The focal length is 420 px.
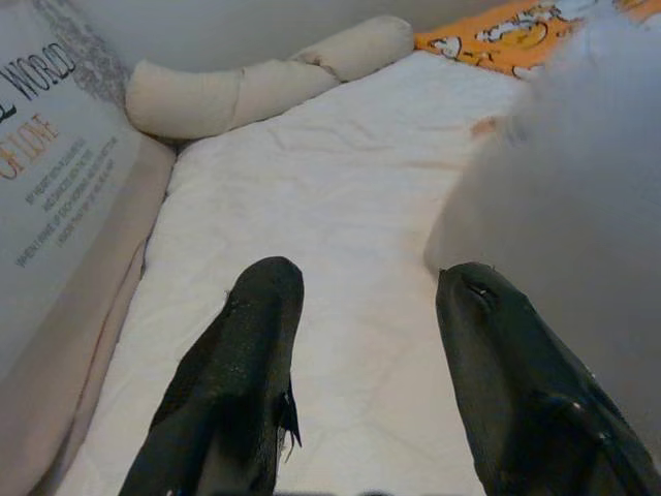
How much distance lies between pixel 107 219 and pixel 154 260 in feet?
0.38

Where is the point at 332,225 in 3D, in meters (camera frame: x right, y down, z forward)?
(-0.002, -0.031, 0.576)

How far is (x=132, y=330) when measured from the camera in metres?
0.52

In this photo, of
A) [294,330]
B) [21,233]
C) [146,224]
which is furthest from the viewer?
[146,224]

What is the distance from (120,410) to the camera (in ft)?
1.37

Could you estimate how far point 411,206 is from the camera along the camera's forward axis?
55.5 cm

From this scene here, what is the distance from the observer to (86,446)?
394mm

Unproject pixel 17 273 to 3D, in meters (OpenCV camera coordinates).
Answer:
(-0.354, 0.027, 0.476)

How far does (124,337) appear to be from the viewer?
51.2 cm

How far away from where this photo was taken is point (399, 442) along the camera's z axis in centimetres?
31.2

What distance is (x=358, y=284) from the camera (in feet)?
1.52

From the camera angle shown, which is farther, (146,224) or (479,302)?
(146,224)

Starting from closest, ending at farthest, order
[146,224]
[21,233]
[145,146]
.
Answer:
1. [21,233]
2. [146,224]
3. [145,146]

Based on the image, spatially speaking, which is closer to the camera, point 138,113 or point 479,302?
point 479,302

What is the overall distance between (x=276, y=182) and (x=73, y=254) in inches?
12.74

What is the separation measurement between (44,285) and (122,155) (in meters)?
0.40

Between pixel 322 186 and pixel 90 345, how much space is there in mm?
384

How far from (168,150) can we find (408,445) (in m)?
0.91

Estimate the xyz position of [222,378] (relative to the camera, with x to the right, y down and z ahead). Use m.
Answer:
(-0.016, 0.019, 0.062)

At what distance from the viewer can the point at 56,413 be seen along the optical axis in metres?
0.41

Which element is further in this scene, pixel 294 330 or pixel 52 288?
pixel 52 288

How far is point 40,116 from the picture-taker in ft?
2.16

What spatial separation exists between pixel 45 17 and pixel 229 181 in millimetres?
502
